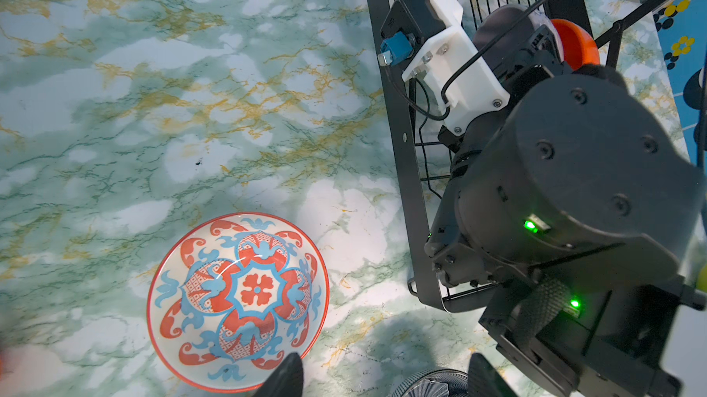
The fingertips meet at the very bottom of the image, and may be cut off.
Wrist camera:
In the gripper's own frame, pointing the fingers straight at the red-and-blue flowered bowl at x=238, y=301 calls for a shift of 12.9 centimeters to the left and 8.2 centimeters down.
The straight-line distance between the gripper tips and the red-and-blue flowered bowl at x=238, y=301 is 19.4 centimeters.
